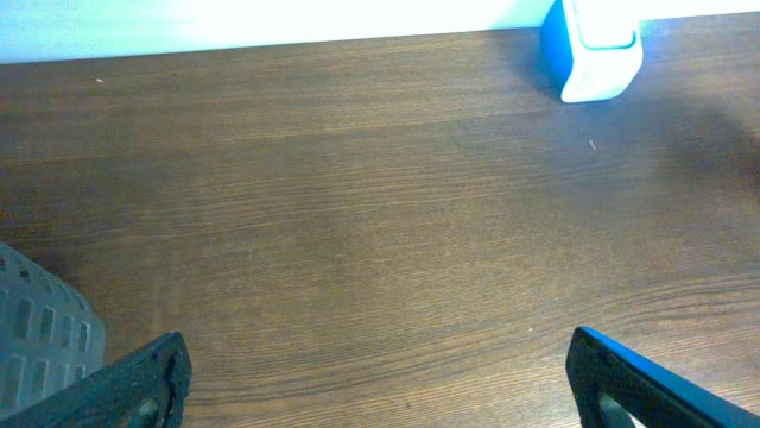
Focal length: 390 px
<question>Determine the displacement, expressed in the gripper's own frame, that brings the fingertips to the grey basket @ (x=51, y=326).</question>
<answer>0.224 m to the left; 0.109 m down; 0.128 m forward</answer>
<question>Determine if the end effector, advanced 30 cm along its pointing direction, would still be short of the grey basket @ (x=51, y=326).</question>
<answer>no</answer>
